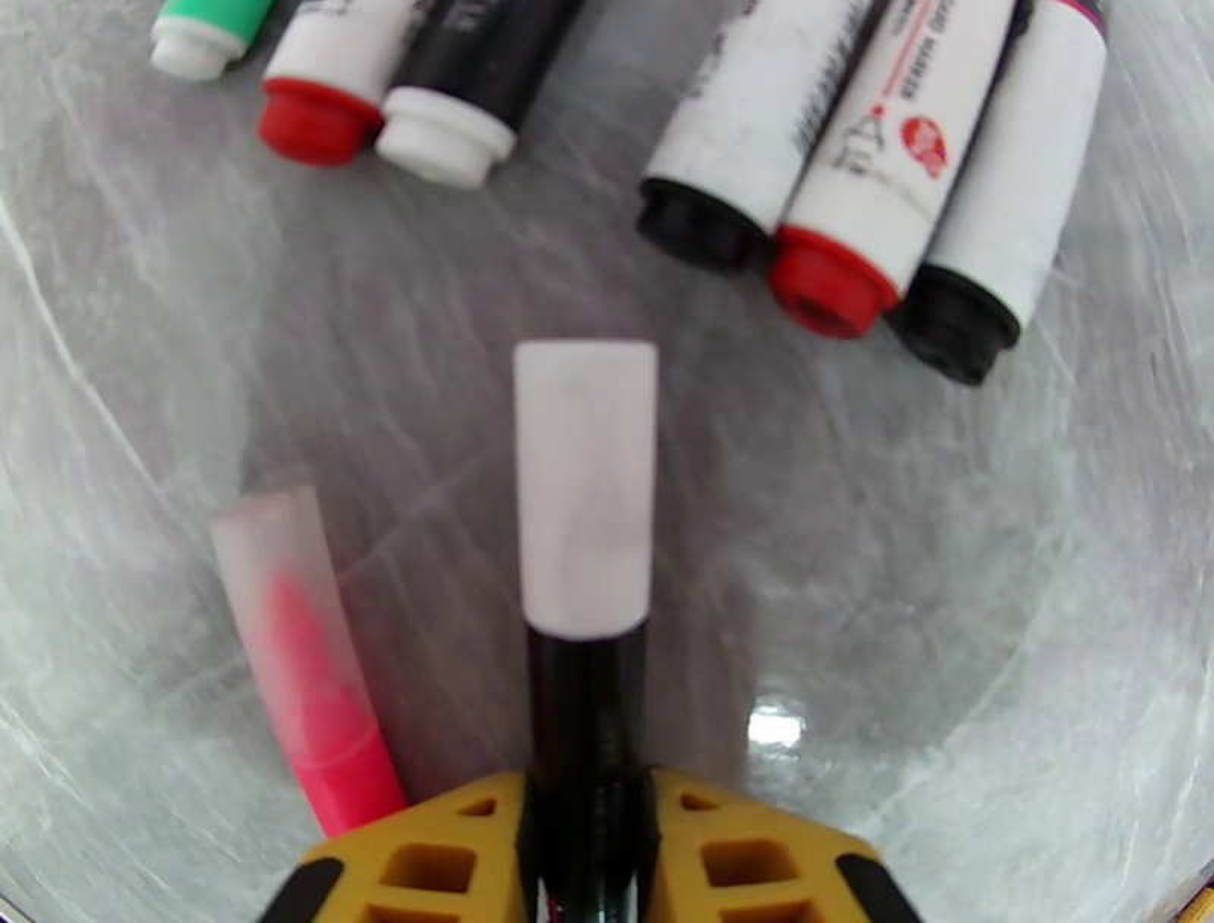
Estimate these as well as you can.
**Question:** Need to know how long the white cap at [586, 483] is before moving on. Measure in centimeters.
**Answer:** 3.2

**Question:** How long would a straight line from the pink pen at [311, 683] to the white cap at [586, 483] be (centimeters)?
**Answer:** 4.6

**Question:** Looking at the picture, what's the actual width of the white cap at [586, 483] (centimeters)?
**Answer:** 1.4

